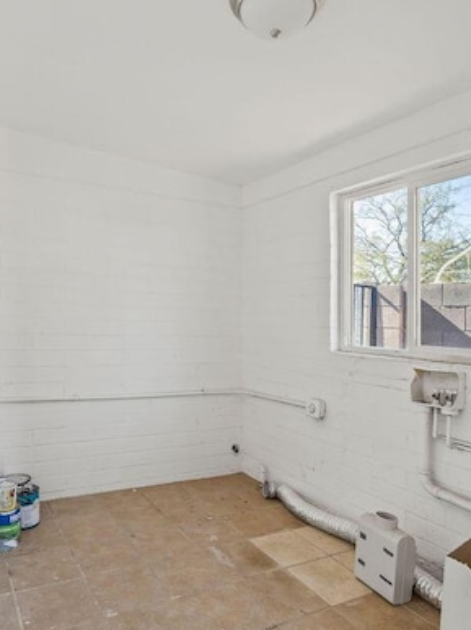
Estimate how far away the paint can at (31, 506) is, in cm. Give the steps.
Endpoints: (27, 483), (31, 528)
Physical span ≈ 29.2 cm
Span in the image = √((31 − 27)² + (528 − 483)²) = 45 px
Focal length ≈ 460 px
Depth = focal length × physical span / span in the image = 460 × 29.2 / 45 = 298.5 cm
